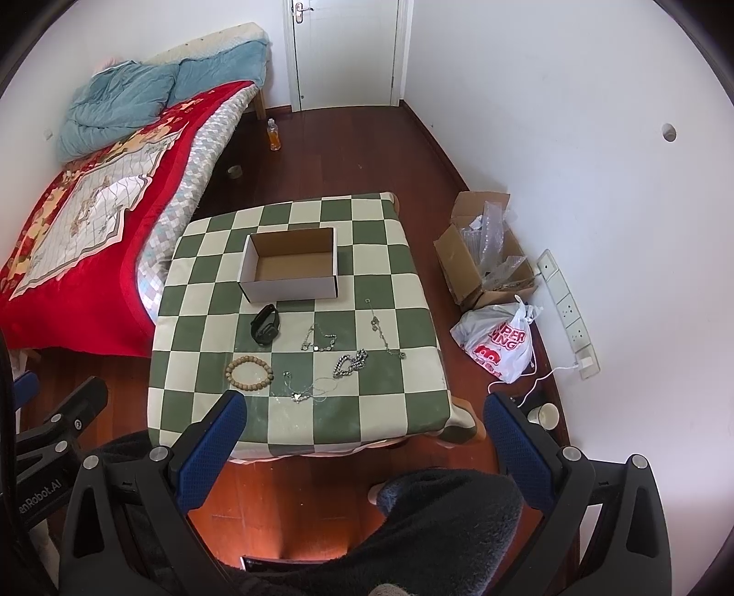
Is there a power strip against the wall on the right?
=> Yes, a white power strip is against the wall on the right.
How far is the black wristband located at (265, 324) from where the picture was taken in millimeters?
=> 486 millimetres
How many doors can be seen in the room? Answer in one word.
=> One
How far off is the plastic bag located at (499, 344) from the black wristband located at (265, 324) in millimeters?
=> 644 millimetres
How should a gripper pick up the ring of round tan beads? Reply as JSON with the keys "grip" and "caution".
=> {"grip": "pinch a few beads lightly from both sides and lift slowly", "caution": "avoid pulling hard, as the string could snap"}
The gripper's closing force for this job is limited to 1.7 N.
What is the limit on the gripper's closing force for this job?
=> The closing force is limited to 1.7 N.
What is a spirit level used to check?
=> A spirit level is used to check whether a surface is perfectly horizontal or vertical.
